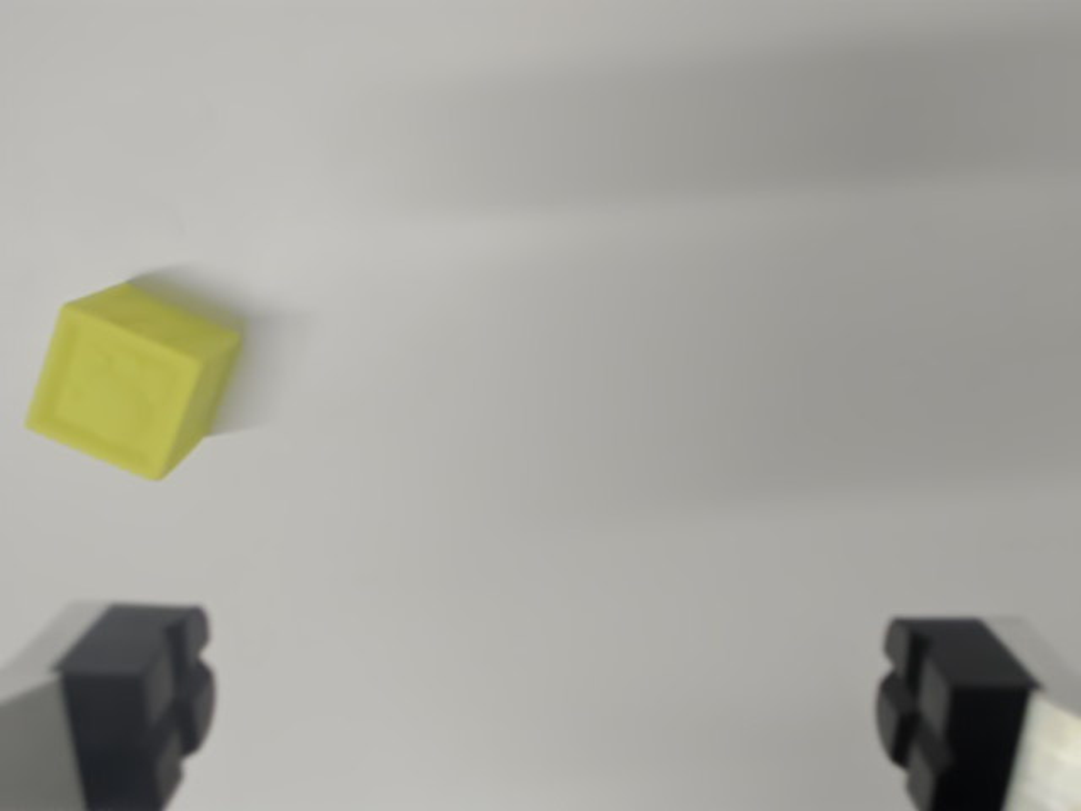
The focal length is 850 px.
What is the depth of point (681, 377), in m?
0.389
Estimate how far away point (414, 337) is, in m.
0.380
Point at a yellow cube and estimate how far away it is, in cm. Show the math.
Position in the image: (132, 381)
Edge pixels: (99, 456), (163, 303)
Apparent size = √((163 - 99)² + (456 - 303)²) = 166 px
Actual size ≈ 6.9 cm
Depth = focal length · actual size / apparent size = 850 · 6.9 / 166 = 35.3 cm
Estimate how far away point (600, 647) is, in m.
0.426
